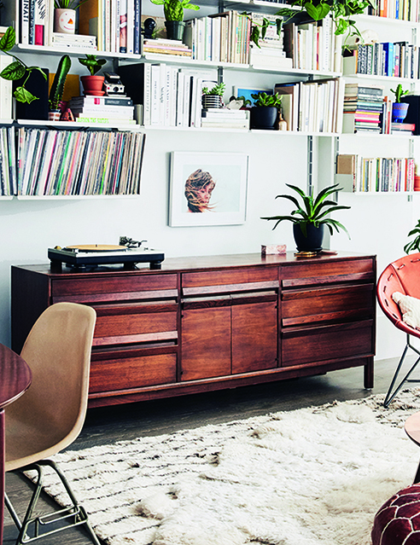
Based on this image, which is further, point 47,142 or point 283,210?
point 283,210

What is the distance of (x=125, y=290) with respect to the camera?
13.6 ft

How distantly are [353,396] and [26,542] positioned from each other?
8.90 feet

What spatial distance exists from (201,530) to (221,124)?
8.28 feet

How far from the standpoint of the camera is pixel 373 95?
5286mm

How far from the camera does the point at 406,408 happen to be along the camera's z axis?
454 cm

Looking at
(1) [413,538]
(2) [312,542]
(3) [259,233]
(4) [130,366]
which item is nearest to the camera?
(1) [413,538]

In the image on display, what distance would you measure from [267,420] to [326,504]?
111cm

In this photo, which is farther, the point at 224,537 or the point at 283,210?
the point at 283,210

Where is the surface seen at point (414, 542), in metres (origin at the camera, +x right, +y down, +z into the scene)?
(0.61, 0.80, 2.36)

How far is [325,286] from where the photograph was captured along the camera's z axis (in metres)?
4.84

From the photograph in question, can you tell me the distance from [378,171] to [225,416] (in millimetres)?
2033

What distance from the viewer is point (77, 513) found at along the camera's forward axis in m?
2.69

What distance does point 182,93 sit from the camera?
451 centimetres

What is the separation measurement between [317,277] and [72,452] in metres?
1.81

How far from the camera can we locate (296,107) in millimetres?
4998

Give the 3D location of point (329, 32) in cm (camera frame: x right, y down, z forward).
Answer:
(77, -155, 506)

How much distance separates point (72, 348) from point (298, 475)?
1390mm

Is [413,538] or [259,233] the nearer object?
[413,538]

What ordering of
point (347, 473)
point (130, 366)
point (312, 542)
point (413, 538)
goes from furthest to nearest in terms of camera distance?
1. point (130, 366)
2. point (347, 473)
3. point (312, 542)
4. point (413, 538)

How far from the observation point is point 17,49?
13.3 feet

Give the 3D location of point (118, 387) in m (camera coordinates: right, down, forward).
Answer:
(-0.47, 0.59, 4.13)

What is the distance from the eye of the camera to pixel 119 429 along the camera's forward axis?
423 centimetres
